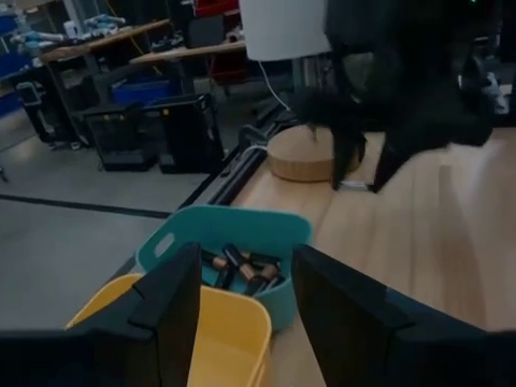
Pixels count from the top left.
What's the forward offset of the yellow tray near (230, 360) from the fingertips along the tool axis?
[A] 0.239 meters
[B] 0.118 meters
B
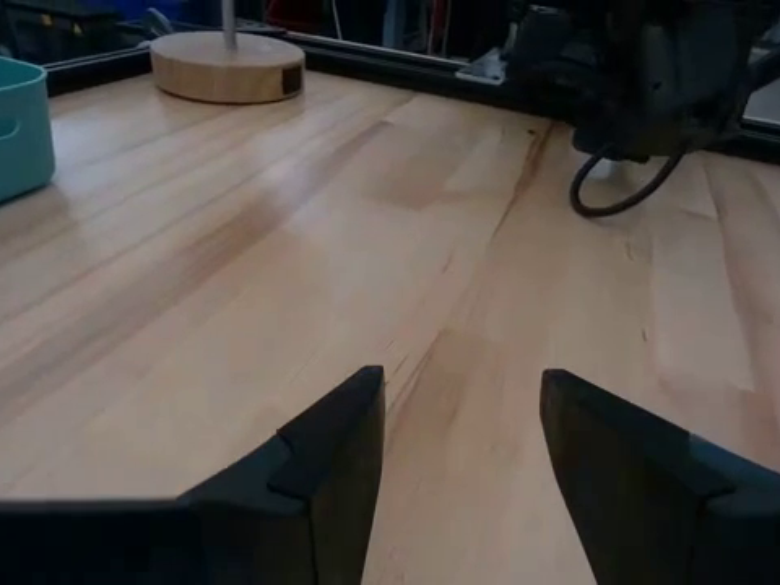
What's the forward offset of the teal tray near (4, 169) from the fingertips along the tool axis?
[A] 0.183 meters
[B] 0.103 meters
A
